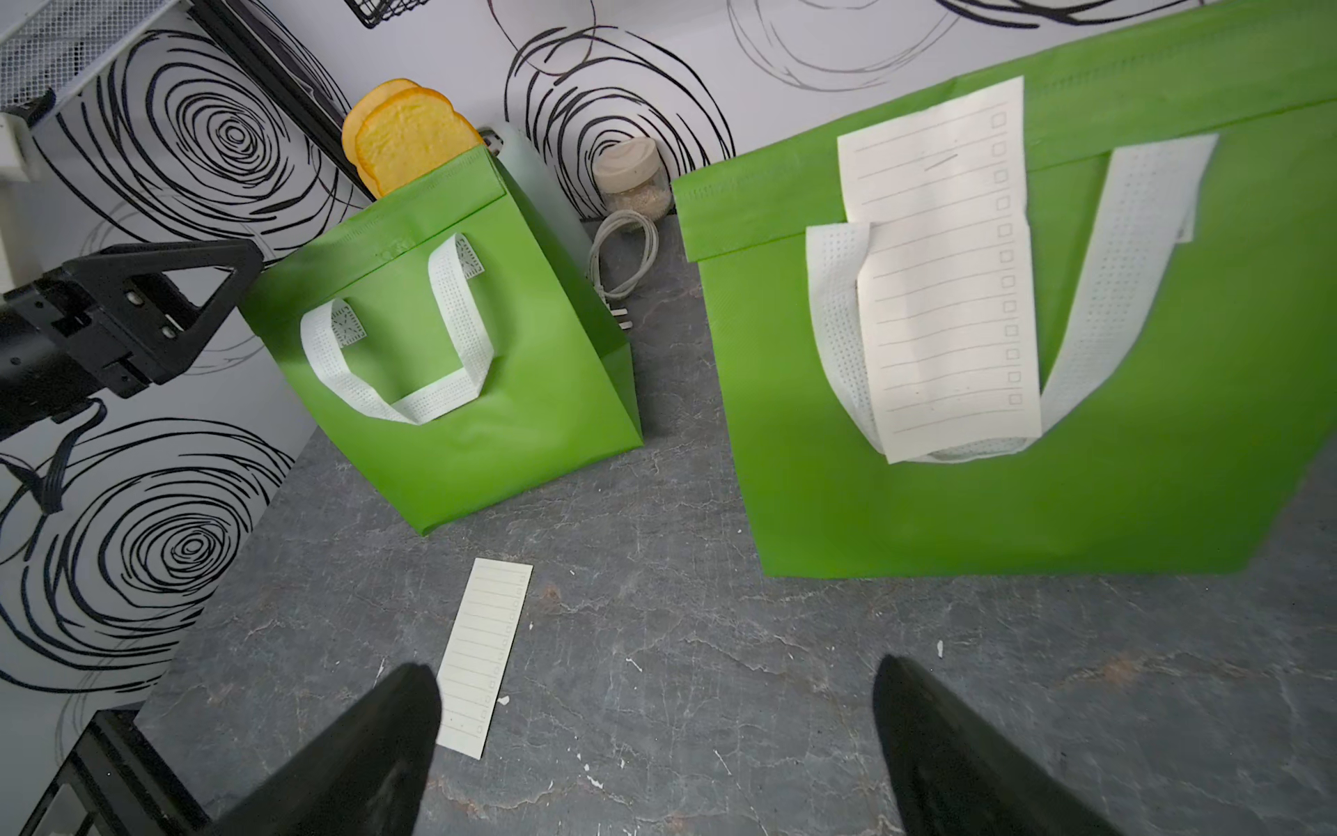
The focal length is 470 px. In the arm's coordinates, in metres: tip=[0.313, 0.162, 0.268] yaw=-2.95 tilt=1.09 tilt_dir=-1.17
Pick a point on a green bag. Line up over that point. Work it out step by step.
Green bag: at (1153, 485)
Going straight down, the gripper lands at: (808, 726)
Offset right in the picture: about 0.179 m
Offset up in the picture: about 0.083 m
Picture right, in the arm's axes = (cos(yaw), sin(yaw)) = (cos(-2.95), sin(-2.95)) = (-0.982, -0.190)
Picture up, in the arm's axes = (-sin(yaw), cos(yaw)) = (0.190, -0.982)
Move = offset right * picture right + offset up * picture up = 0.179 * (-0.982, -0.190) + 0.083 * (0.190, -0.982) = (-0.160, -0.116) m
New position = tip + move = (0.313, 0.162) + (-0.160, -0.116) = (0.153, 0.046) m
Distance to move = sqrt((-0.160)^2 + (-0.116)^2) = 0.198 m
Lined up before moving (within 0.02 m)? 0.198 >= 0.02, so no
